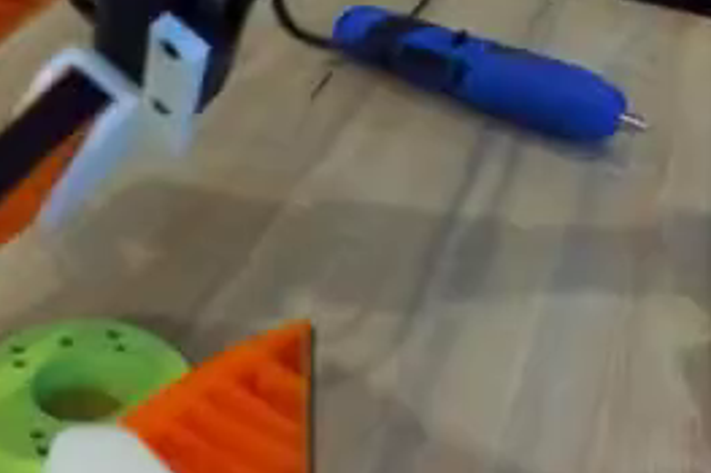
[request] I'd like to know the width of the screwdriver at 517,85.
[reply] Approx. 0.044 meters.
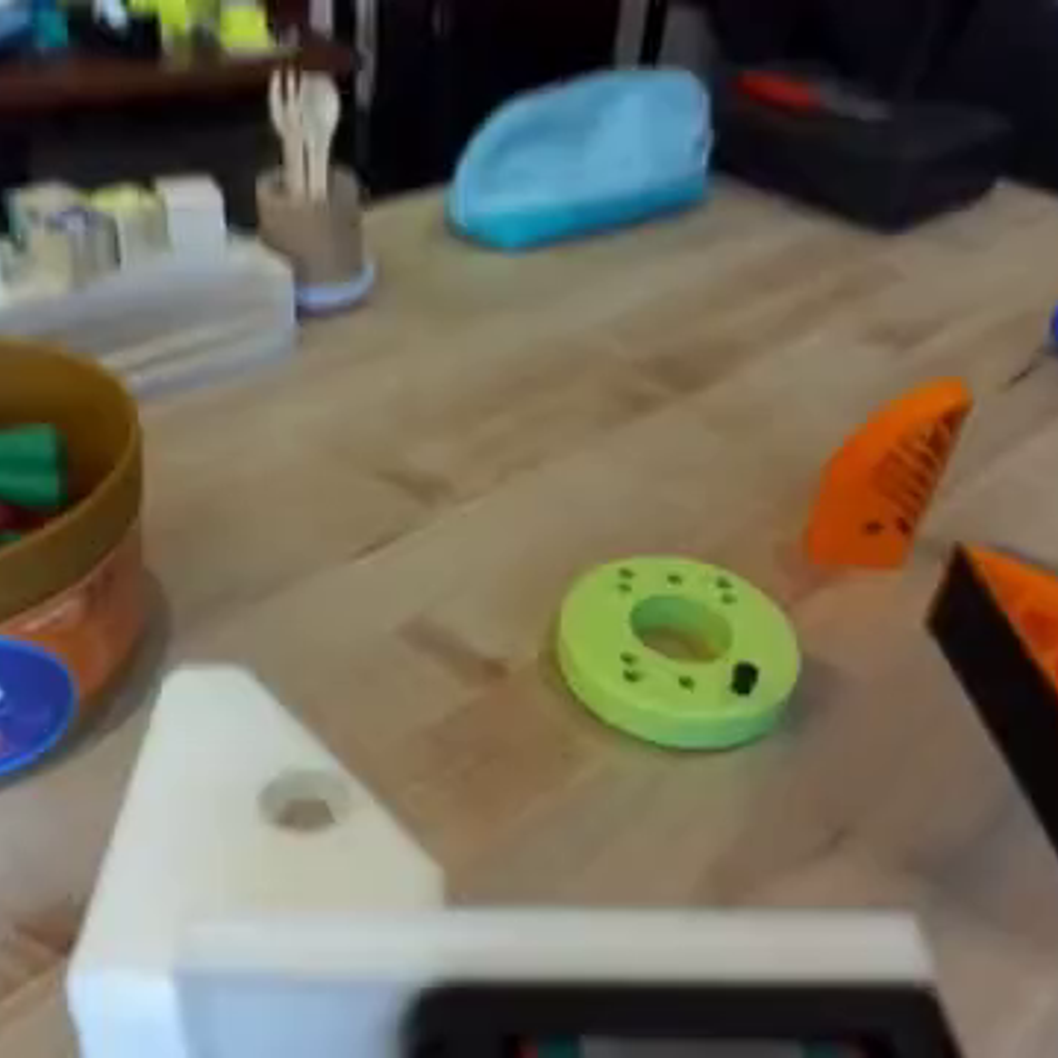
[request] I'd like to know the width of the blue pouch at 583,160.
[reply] Approx. 0.098 meters.
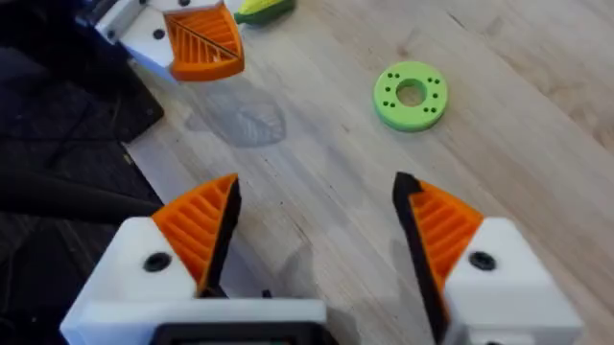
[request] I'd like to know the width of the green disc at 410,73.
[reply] Approx. 0.088 meters.
